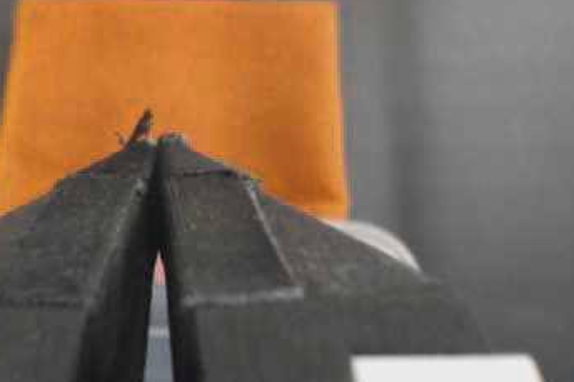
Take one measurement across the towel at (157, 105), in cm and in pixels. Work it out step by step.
Actual size: about 16.4 cm
Edge pixels: (2, 103), (342, 108)
Size in the image = sqrt((342 - 2)^2 + (108 - 103)^2) = 340 px
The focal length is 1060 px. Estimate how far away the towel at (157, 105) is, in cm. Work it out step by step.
Distance from the camera = focal length * actual size / size in the image = 1060 * 16.4 / 340 = 51.1 cm
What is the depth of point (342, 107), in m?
0.51
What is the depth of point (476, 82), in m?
0.51
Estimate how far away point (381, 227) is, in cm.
47.3
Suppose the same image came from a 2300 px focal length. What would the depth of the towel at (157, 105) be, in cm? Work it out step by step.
Distance from the camera = focal length * actual size / size in the image = 2300 * 16.4 / 340 = 110.9 cm
